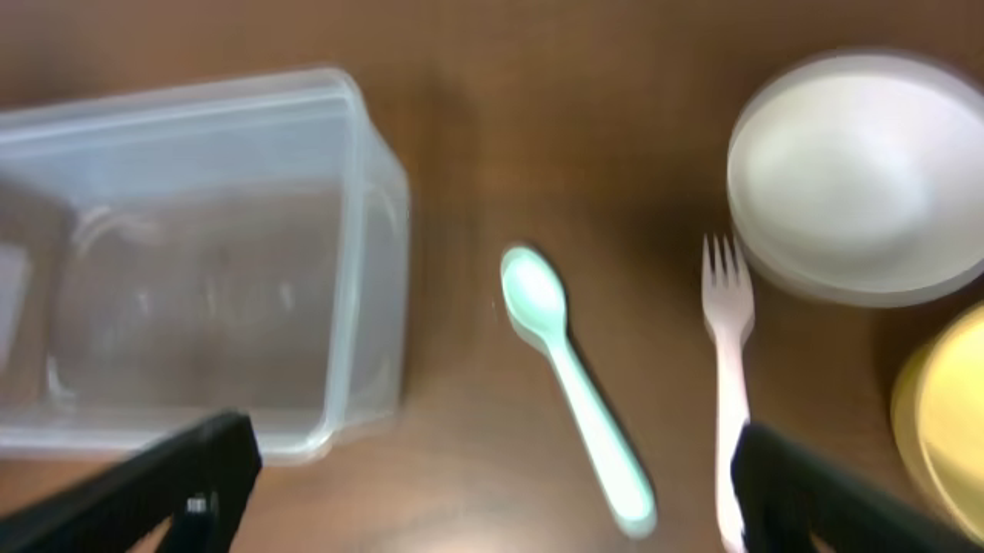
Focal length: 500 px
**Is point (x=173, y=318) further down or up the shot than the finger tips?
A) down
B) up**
B

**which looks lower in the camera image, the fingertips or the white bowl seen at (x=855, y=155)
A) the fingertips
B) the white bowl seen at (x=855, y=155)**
A

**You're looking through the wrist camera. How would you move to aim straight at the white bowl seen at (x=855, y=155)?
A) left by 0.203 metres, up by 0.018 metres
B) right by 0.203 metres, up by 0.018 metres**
B

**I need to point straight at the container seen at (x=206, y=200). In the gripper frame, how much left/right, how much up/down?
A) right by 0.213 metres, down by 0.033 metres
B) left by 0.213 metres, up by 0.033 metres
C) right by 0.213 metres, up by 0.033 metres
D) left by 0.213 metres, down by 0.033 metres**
D

